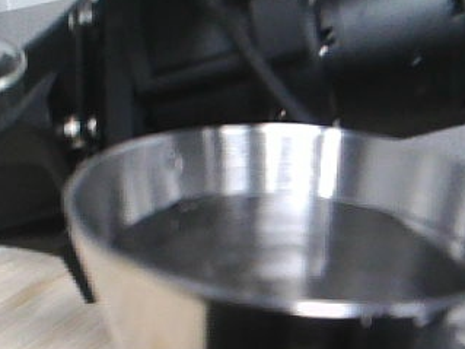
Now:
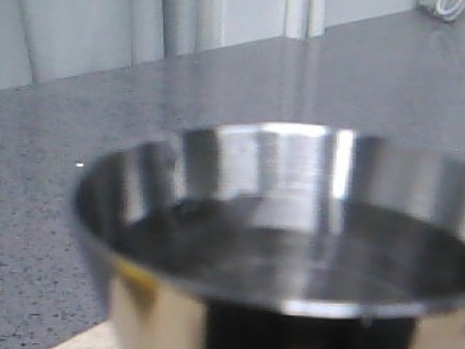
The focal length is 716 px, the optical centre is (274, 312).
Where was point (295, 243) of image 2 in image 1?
moved
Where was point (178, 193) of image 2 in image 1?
moved
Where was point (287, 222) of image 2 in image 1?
moved
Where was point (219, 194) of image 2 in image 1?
moved
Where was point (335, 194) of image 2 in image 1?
moved
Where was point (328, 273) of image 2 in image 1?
moved
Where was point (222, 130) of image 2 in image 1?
moved
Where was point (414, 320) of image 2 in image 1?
on the gripper
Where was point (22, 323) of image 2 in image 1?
out of view
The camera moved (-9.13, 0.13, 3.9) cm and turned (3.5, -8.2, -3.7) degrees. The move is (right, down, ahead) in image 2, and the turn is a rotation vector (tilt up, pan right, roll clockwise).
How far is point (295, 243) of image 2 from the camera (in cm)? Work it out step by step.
Match in image 1: it moved, so can't triangulate
Depth by eye ~ 8.9 cm
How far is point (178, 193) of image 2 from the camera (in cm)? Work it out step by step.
Match in image 1: it moved, so can't triangulate
Depth by eye ~ 8.8 cm
